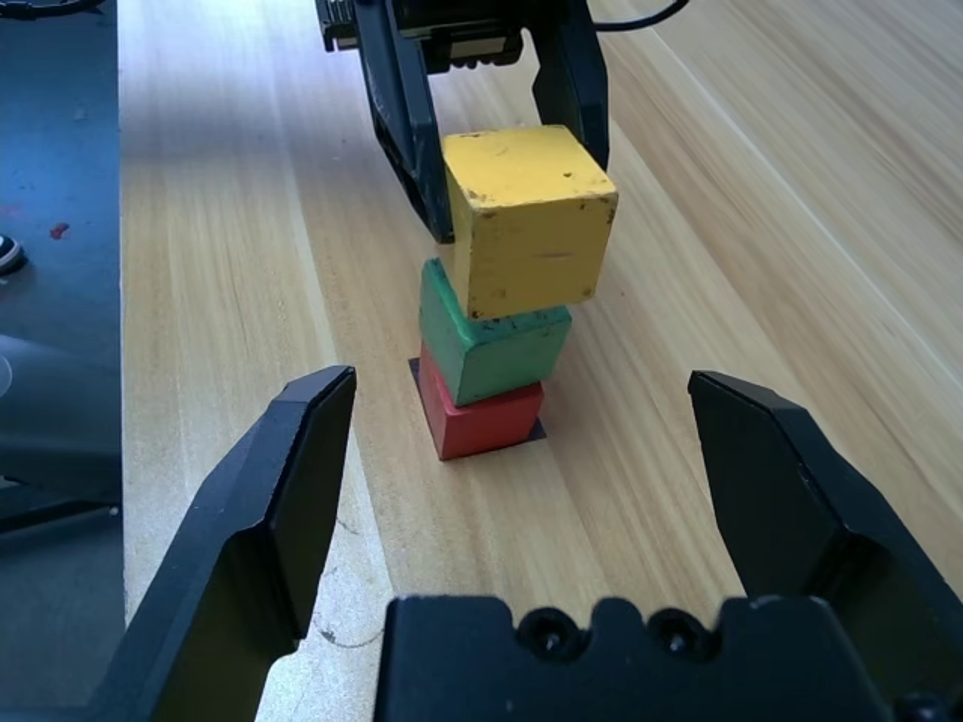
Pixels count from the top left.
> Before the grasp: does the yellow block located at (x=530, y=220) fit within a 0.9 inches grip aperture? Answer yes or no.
No.
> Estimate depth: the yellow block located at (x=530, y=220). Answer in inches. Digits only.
6.0
